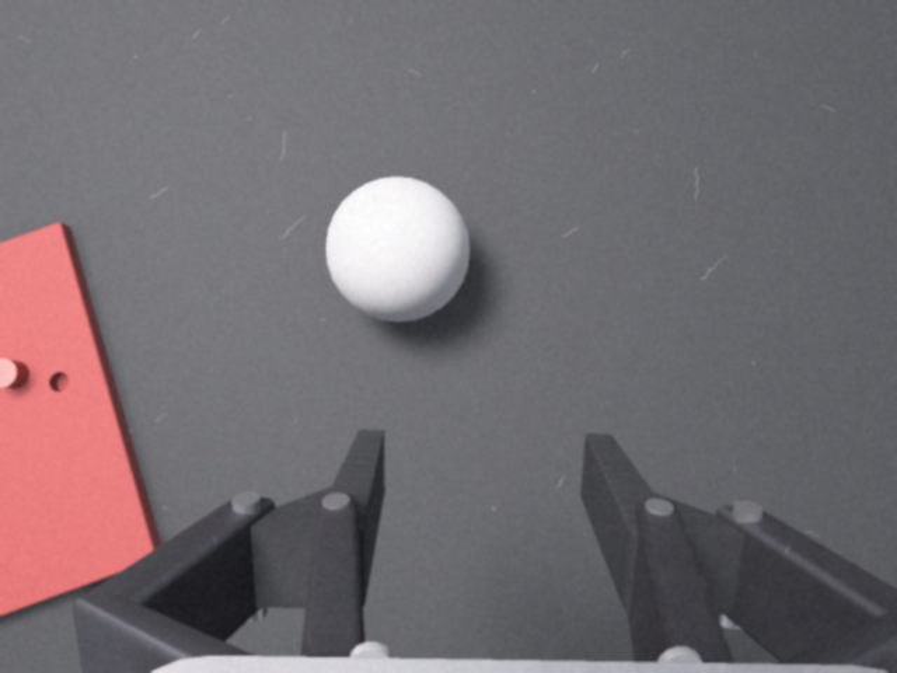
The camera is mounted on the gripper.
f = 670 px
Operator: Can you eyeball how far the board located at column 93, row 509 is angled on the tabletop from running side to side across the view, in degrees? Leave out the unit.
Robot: 70
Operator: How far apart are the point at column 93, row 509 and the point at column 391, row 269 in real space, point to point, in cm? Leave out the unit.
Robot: 16
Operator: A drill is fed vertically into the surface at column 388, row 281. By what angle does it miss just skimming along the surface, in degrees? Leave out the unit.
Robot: 52
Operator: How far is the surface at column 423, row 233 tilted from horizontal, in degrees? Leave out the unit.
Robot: 24
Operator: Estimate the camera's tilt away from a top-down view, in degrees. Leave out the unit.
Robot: 8
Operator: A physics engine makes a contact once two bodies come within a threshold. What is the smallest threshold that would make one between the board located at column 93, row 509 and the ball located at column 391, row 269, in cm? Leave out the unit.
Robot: 11
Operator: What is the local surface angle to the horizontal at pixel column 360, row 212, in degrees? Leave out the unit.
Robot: 30
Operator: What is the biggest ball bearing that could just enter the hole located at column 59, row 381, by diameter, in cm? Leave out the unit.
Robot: 1
